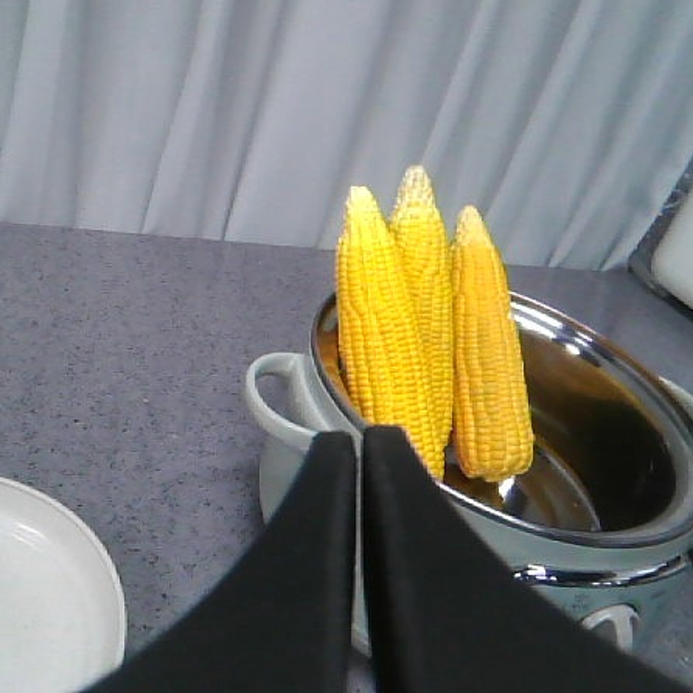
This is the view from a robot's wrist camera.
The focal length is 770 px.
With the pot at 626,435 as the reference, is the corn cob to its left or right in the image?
left
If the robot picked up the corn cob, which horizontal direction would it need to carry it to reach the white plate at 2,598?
left
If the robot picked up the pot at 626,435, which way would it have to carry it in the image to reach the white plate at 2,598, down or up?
down
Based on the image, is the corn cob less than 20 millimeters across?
no
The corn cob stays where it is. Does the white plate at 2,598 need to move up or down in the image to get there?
up
